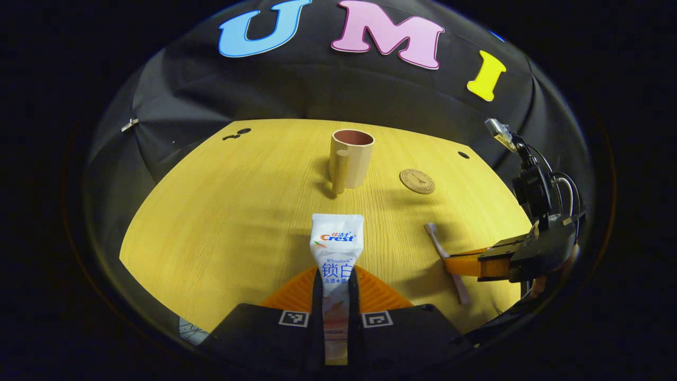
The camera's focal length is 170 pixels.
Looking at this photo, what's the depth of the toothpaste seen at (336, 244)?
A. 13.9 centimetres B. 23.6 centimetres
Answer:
A. 13.9 centimetres
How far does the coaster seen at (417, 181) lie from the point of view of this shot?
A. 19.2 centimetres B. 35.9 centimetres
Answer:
B. 35.9 centimetres
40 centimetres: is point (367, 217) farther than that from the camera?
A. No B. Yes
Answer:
A. No
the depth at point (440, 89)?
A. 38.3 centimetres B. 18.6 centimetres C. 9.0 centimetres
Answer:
A. 38.3 centimetres
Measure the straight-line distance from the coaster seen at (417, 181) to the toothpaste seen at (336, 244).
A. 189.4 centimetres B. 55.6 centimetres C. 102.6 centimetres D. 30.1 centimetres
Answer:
D. 30.1 centimetres
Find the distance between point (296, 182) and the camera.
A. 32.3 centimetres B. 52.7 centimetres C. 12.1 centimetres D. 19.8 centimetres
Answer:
A. 32.3 centimetres
